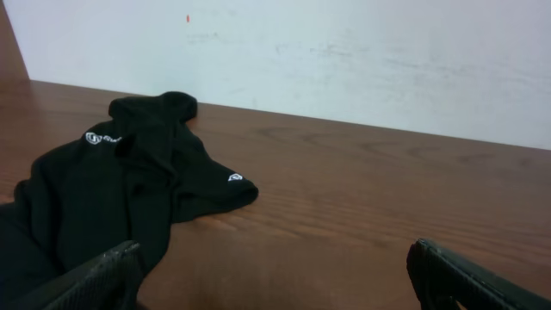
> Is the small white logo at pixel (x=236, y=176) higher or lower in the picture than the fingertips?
Higher
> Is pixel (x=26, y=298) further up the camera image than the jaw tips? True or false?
False
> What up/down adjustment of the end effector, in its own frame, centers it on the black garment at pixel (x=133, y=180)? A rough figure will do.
9 cm down
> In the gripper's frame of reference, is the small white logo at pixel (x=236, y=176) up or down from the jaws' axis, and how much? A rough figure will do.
12 cm down
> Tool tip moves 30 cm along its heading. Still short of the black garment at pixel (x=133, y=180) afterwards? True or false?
False
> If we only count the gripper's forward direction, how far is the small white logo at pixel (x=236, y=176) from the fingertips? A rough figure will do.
25 cm
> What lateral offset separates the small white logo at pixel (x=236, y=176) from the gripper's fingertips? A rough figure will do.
6 cm left
